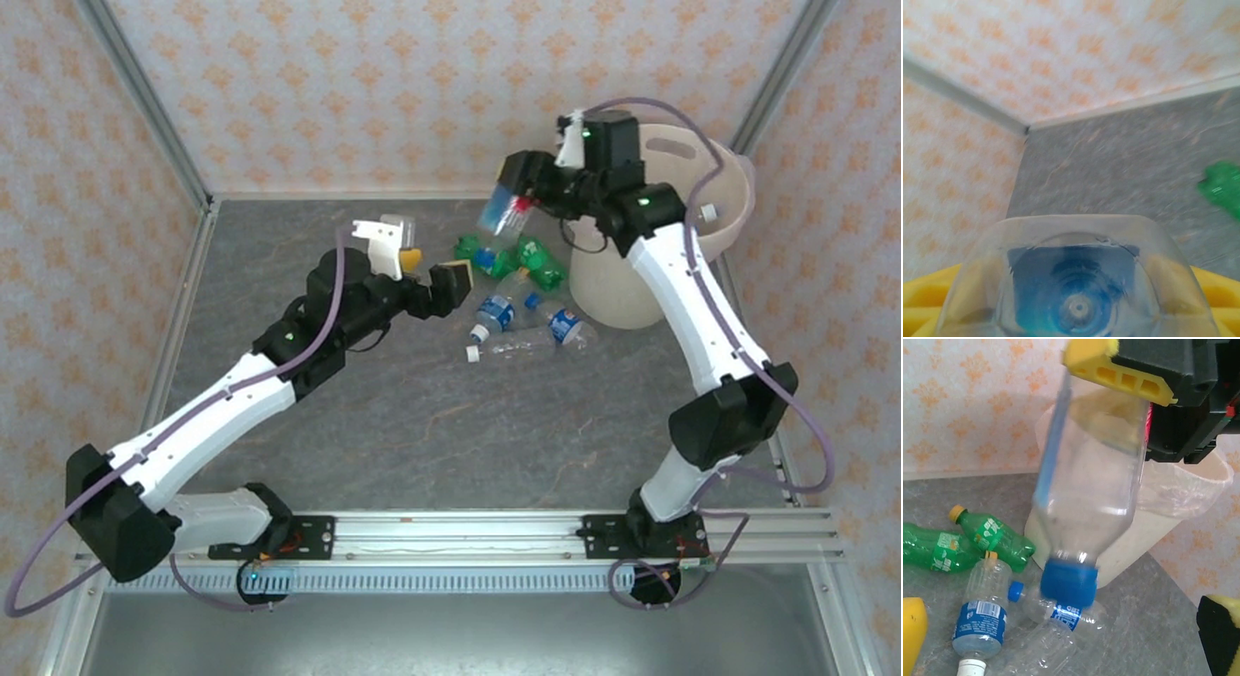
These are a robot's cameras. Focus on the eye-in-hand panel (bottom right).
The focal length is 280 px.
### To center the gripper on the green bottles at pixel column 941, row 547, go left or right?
The answer is left.

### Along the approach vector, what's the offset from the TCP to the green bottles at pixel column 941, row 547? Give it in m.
About 0.258m.

